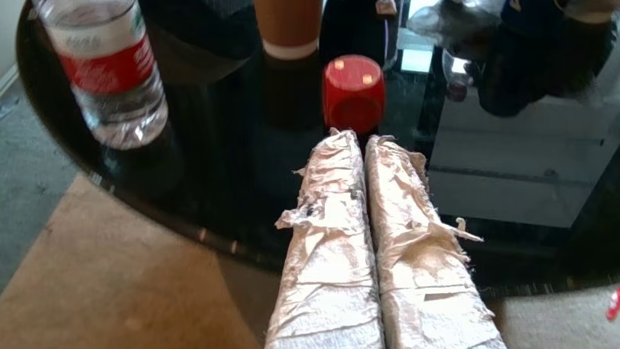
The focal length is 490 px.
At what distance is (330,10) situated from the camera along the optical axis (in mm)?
559

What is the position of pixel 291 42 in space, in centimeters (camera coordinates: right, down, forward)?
(-1.8, -12.9, 48.2)

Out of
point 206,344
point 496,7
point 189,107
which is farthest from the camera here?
point 206,344

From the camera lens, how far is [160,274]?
82.9cm

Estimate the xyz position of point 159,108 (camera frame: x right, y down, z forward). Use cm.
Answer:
(-12.5, -5.5, 41.0)

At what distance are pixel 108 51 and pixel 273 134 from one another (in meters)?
0.14

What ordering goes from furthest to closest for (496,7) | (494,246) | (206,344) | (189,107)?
(206,344)
(496,7)
(189,107)
(494,246)

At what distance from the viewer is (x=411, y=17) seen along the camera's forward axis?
551 millimetres

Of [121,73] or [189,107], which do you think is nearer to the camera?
[121,73]

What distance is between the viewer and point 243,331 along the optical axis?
757 millimetres

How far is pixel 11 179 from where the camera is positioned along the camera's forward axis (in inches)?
38.45

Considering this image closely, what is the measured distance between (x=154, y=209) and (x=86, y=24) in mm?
138

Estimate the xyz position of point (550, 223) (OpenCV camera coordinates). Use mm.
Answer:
(179, 37, 363)

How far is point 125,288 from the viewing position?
813 millimetres

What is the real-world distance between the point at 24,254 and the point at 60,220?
0.08 metres

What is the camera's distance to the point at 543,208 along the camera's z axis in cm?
37.3

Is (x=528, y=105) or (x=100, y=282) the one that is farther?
(x=100, y=282)

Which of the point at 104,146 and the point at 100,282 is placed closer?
the point at 104,146

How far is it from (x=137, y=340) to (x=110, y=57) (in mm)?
544

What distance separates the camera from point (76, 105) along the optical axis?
1.483ft

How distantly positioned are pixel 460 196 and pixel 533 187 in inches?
2.39

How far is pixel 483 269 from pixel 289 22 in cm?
28.0

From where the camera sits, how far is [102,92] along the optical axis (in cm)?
36.4
